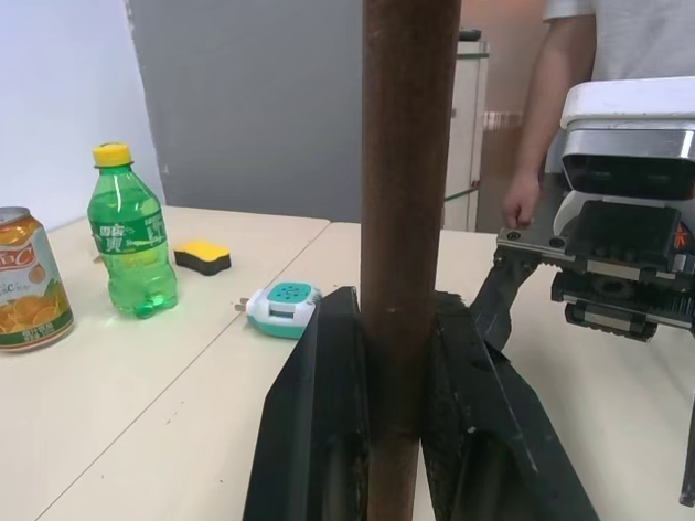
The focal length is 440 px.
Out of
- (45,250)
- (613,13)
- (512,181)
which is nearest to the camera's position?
(45,250)

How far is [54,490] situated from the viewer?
24.8 cm

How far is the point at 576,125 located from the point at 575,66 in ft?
2.417

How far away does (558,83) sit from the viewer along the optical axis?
29.91 inches

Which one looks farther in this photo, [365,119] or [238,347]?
[238,347]

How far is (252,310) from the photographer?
1.238 ft

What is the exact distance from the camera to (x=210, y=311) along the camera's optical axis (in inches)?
16.72

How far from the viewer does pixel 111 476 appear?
0.257 m

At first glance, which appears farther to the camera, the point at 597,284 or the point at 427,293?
the point at 597,284

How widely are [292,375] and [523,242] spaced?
0.496ft

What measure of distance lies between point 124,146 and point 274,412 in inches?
14.99

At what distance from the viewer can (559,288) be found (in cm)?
19.1

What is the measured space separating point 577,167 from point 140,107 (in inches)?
32.61

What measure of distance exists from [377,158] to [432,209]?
0.46 inches

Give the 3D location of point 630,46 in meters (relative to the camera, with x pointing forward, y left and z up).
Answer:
(0.655, -0.428, 0.324)

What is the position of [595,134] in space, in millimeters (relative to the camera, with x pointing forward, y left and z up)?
(139, -80, 41)

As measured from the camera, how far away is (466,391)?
63mm

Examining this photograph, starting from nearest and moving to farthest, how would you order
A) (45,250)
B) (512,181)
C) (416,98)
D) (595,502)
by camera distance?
1. (416,98)
2. (595,502)
3. (45,250)
4. (512,181)

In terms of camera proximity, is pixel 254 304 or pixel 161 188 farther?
pixel 161 188

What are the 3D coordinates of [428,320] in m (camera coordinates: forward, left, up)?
(0.075, -0.014, -0.010)

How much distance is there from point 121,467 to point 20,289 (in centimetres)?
18.1

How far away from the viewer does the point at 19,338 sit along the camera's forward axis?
1.170ft

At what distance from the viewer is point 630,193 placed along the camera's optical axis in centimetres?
15.3
